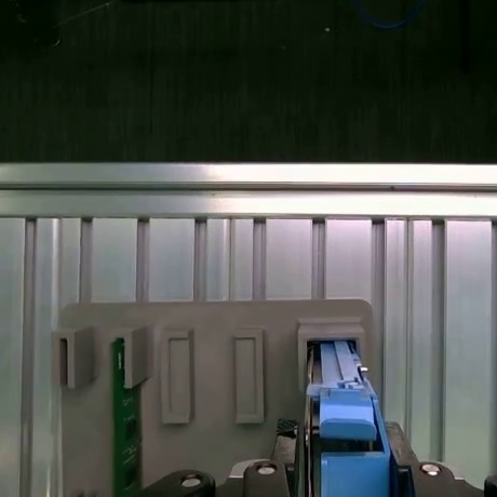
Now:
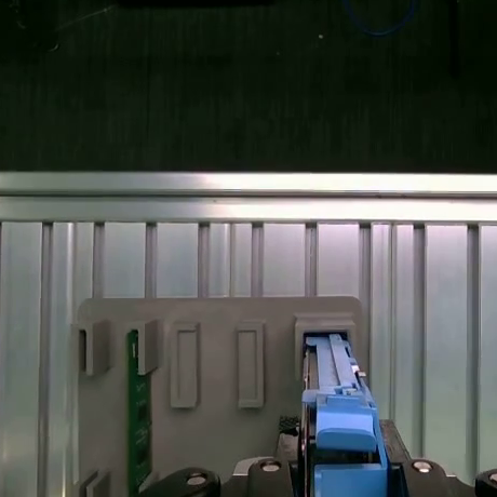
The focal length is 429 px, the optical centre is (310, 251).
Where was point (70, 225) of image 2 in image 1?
[55, 221]
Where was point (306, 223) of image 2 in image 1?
[313, 218]
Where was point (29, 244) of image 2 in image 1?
[11, 242]
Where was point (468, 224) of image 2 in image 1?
[492, 219]
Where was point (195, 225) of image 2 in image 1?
[191, 221]
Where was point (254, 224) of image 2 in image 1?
[256, 219]
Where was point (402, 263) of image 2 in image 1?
[419, 262]
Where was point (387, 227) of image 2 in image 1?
[402, 223]
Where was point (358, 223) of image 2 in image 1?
[370, 218]
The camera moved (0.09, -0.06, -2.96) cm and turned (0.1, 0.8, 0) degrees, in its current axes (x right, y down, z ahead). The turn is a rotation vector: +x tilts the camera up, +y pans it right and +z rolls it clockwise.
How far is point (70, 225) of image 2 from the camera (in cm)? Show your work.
In image 1: (55, 221)
Lens distortion: small
Without the rotation = (55, 221) rotated by (-0.1, -0.8, 0) degrees = (47, 222)
Shift in x = 47 - 70 = -23 px
Pixels from centre = 47 - 310 = -263 px
Depth = (focal length × move right - pixels from centre × move ahead) / shift = (429 × 0.09 - (-263) × (-2.96)) / (-23) = (38.61 - 778.48) / (-23) = -739.87 / (-23) = 32.2 cm
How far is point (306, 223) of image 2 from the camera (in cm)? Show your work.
In image 1: (313, 218)
Lens distortion: small
Without the rotation = (313, 218) rotated by (-0.1, -0.8, 0) degrees = (307, 219)
Shift in y = 219 - 223 = -4 px, too small to triangulate
Depth by eye ≈ 31.7 cm
